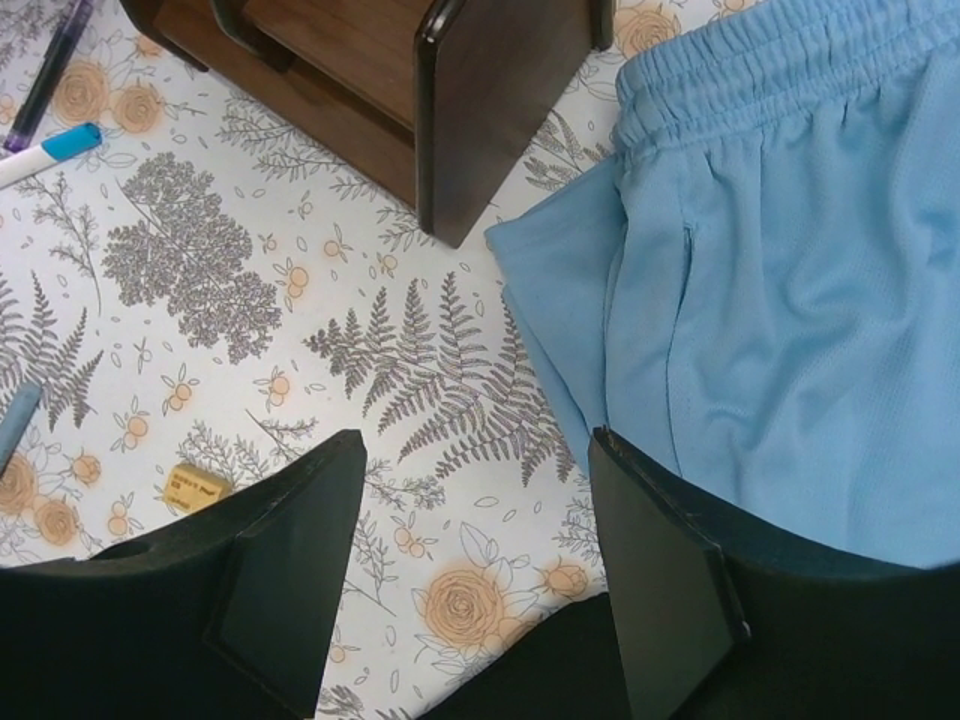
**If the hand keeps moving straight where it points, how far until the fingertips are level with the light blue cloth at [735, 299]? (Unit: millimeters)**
Roughly 95 millimeters.

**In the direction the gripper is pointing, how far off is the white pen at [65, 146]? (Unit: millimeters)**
Roughly 231 millimeters.

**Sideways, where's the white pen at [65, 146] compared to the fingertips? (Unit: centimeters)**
Left by 24 centimeters.

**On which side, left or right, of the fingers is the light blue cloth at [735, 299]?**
Right.

